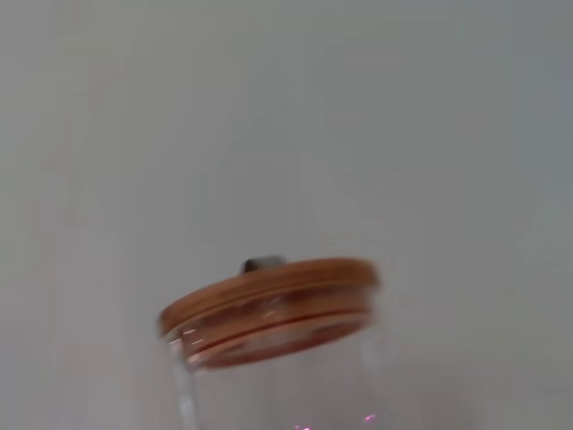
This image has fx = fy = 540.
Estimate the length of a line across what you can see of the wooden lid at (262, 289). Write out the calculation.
Physical size ~ 13.4 cm
Edge pixels: (161, 313), (371, 264)
Size in the image = sqrt((371 - 161)**2 + (313 - 264)**2) = 216 px
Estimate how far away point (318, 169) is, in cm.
49.6
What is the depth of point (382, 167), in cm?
47.3
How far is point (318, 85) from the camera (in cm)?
50.7
